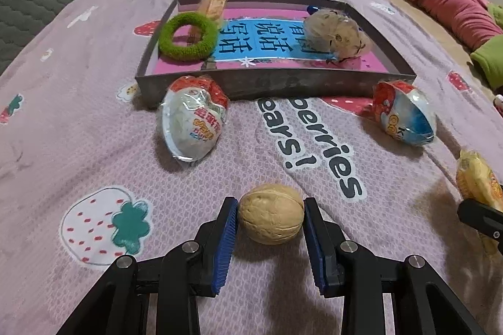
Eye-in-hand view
**Teleop here, how wide is the walnut @ column 271, row 213 so I can set the jaws?
(A) 0.8 cm (B) 3.2 cm (C) 1.6 cm (D) 0.4 cm**
B

**Say which is nearer to the lens: the blue-and-white wrapped egg @ column 404, row 114 or the tray @ column 275, row 82.
(A) the blue-and-white wrapped egg (B) the tray**
A

**The red-and-white wrapped egg @ column 191, row 119 or the walnut @ column 271, row 213, which one's closer?
(A) the walnut (B) the red-and-white wrapped egg**
A

